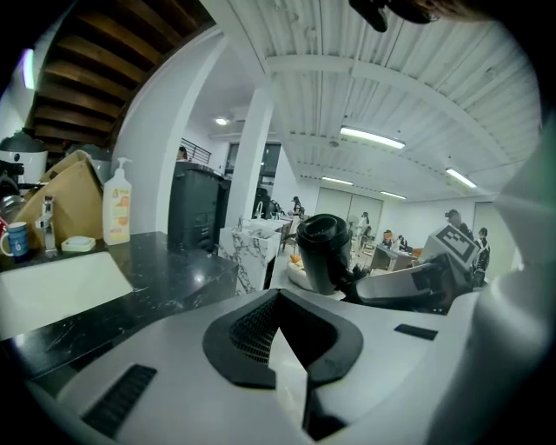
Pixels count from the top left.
Which sits further from the lens, the surface at (179, 121) or the glossy black tabletop located at (164, 264)? Format: JSON
Answer:
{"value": "surface at (179, 121)"}
Estimate the true distance between the surface at (176, 231) and the surface at (338, 161). [centimetres] Format: JSON
Answer:
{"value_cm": 413.3}
Tell me the distance between the camera and the black hair dryer located at (323, 251). [centimetres] Format: JSON
Answer:
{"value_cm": 15.0}
The surface at (260, 242): less than 230 centimetres from camera? Format: JSON
Answer:
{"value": true}
Between the surface at (176, 231) and the surface at (338, 161), which is further from where the shot was taken? Format: JSON
Answer:
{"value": "surface at (338, 161)"}
Which is the closer of the two, the surface at (206, 157) or the surface at (260, 129)? Format: JSON
Answer:
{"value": "surface at (260, 129)"}
